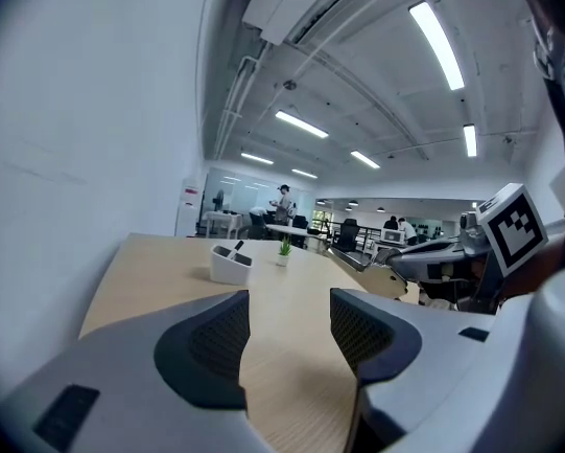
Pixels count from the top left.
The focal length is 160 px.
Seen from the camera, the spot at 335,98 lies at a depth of 269.6 centimetres.
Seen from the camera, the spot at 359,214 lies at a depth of 521.9 centimetres.
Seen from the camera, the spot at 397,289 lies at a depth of 16.8 centimetres.
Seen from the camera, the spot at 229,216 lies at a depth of 348.7 centimetres.
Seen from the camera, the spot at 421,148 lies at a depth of 328.9 centimetres.
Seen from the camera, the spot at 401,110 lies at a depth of 228.5 centimetres.
